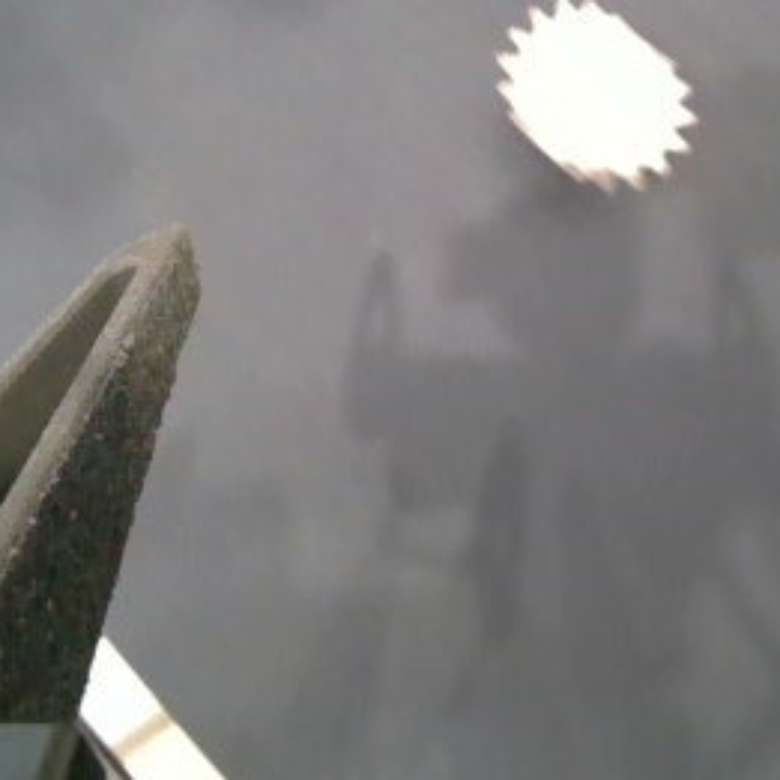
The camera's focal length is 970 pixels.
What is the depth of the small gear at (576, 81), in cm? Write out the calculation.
Actual span ~ 5.8 cm
Endpoints: (516, 31), (665, 155)
Apparent span = sqrt((665 - 516)**2 + (155 - 31)**2) = 194 px
Distance from the camera = focal length * actual span / apparent span = 970 * 5.8 / 194 = 29.0 cm
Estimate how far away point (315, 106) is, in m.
0.304
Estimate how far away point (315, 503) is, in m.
0.317
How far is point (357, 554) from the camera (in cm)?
31.8
